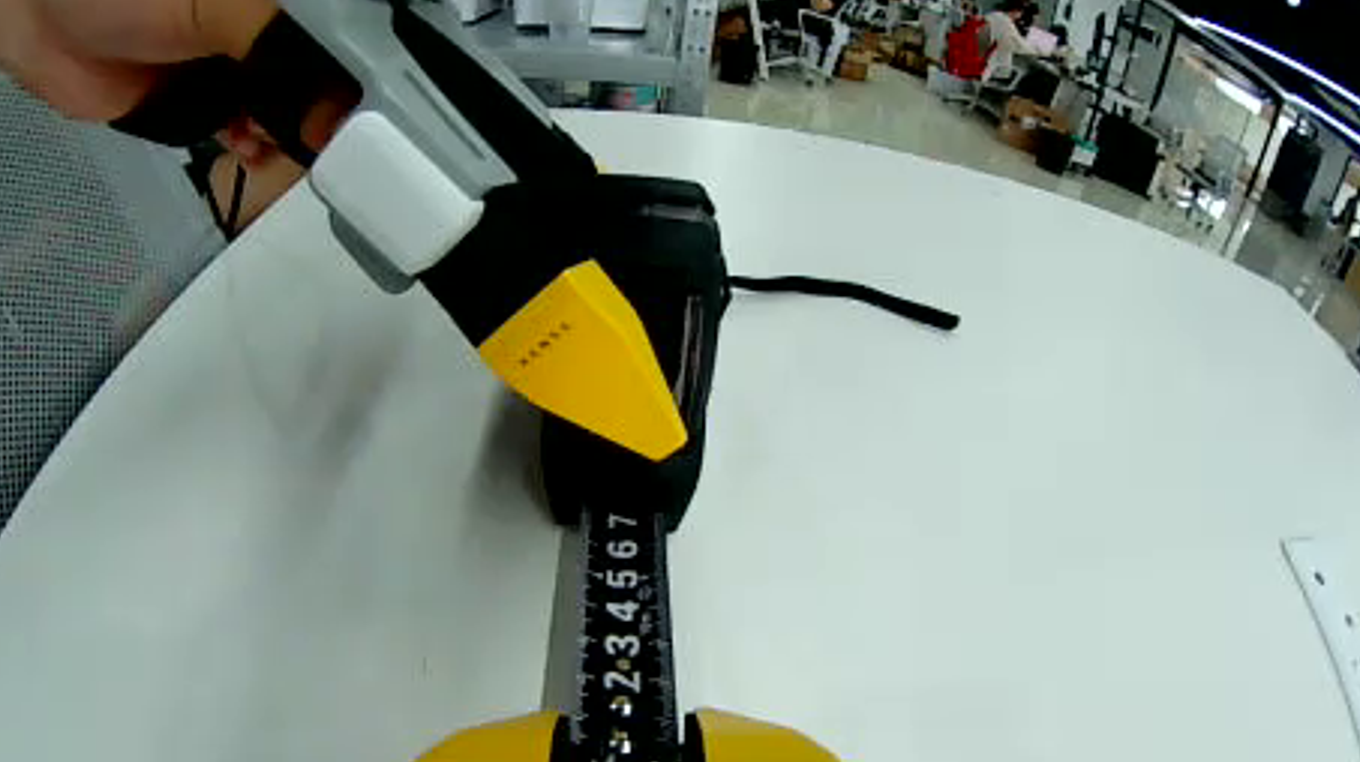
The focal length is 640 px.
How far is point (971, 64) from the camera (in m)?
3.849
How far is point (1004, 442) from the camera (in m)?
0.224
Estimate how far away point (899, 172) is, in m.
0.450
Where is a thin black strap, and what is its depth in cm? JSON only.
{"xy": [929, 316], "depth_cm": 27.7}
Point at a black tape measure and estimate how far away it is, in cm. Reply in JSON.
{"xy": [628, 736], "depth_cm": 11.5}
